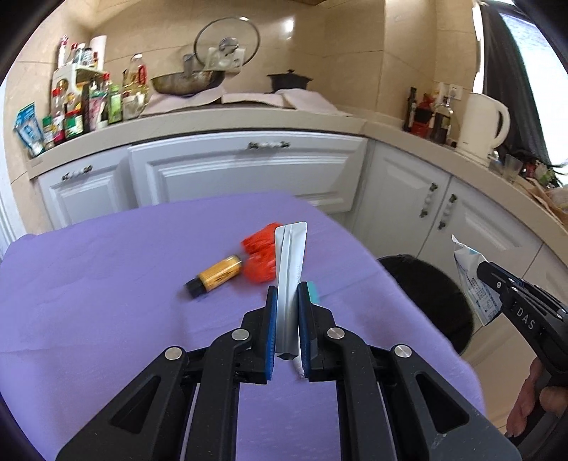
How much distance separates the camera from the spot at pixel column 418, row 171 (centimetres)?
About 57.8 cm.

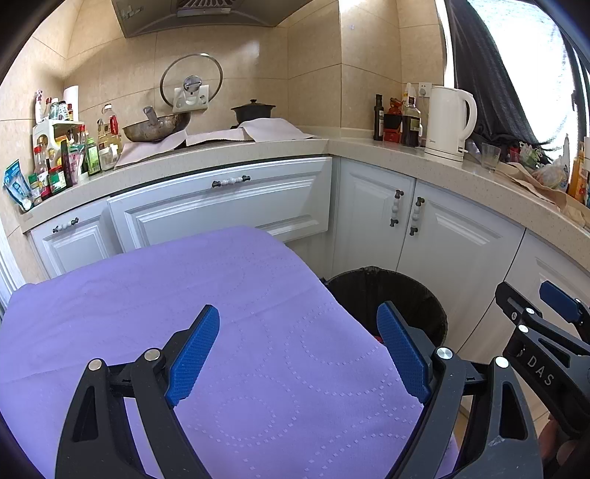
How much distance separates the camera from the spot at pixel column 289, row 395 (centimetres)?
About 18.9 cm.

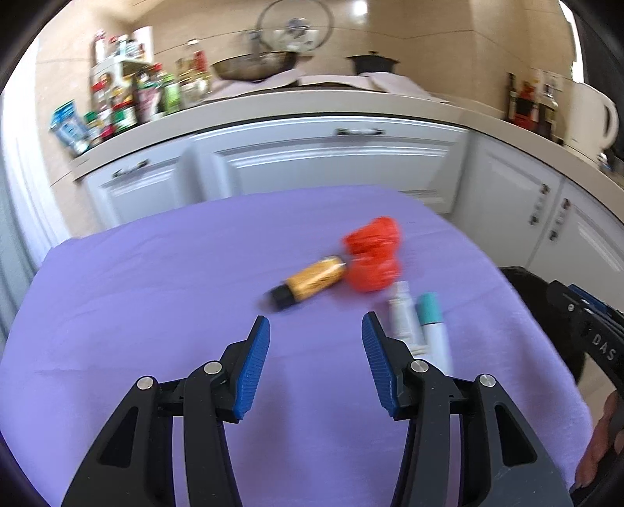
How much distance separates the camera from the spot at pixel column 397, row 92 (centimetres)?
About 50.4 cm.

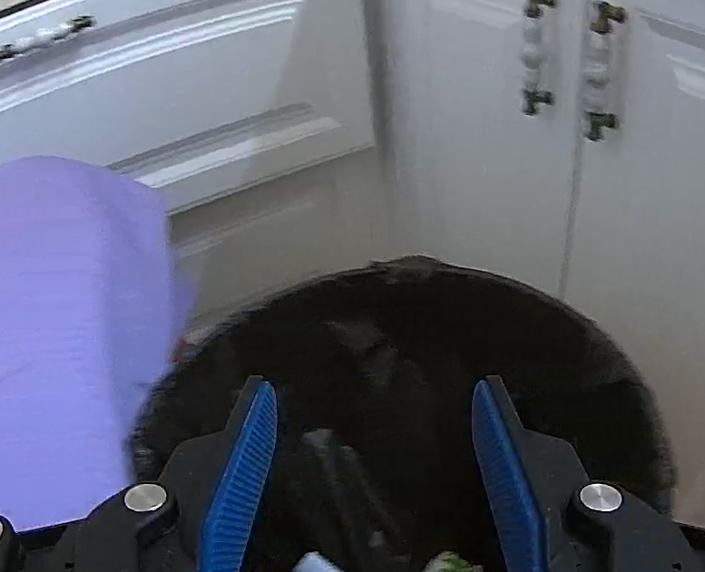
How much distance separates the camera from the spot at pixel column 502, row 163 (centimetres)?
About 58.3 cm.

